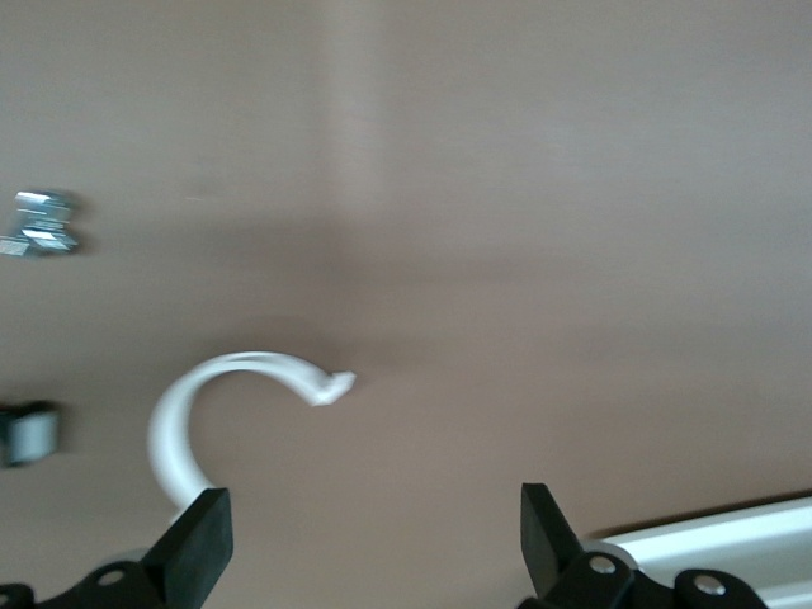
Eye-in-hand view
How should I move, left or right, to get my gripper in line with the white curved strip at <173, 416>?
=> left
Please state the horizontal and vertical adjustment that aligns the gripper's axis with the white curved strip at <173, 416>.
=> left 192 millimeters / down 51 millimeters
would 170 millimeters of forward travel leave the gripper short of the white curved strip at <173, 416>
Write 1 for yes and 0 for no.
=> 1
